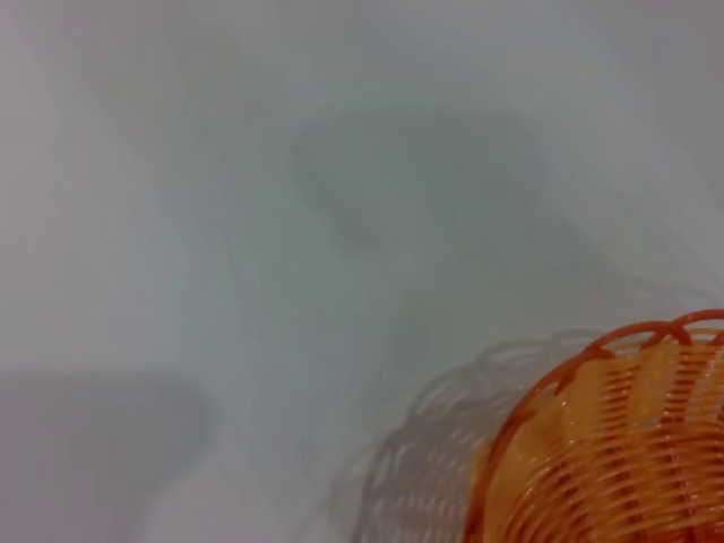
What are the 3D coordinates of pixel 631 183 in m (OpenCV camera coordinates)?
(0.125, -0.041, 0.314)

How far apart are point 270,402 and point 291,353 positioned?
0.063 ft

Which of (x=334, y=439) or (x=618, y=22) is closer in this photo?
(x=334, y=439)

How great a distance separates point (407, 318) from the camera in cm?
26.7

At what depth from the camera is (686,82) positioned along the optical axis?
0.347 metres

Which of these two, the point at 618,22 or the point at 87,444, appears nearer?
the point at 87,444

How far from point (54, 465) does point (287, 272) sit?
0.102 metres

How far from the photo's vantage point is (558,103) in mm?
319

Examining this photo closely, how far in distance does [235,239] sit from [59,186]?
0.065 meters

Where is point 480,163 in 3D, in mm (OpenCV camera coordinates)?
(55, -48, 301)

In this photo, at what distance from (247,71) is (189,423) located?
149mm

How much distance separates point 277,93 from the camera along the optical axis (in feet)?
0.962

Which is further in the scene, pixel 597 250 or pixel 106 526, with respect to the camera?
pixel 597 250

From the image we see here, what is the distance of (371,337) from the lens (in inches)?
10.23

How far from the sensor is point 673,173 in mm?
322

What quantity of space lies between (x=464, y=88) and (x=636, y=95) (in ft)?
0.291

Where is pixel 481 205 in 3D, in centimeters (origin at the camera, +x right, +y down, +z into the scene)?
(5.4, -3.0, 29.4)

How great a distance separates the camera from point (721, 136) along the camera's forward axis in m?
0.337

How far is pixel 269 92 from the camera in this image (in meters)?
0.292

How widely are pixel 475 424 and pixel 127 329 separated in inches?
5.12

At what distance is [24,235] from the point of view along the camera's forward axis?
0.793 feet
